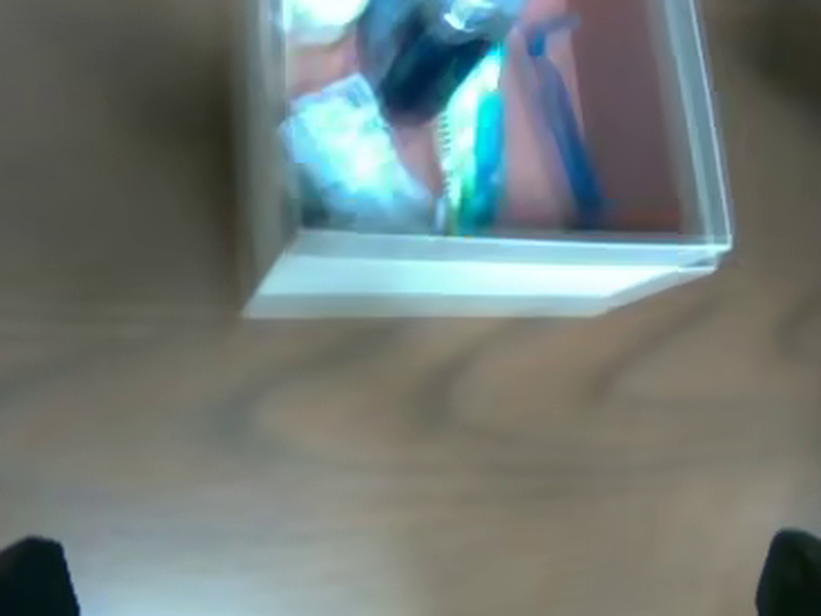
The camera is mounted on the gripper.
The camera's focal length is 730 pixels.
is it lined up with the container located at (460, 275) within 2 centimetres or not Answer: no
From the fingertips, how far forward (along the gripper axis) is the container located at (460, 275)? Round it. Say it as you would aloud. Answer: twenty centimetres
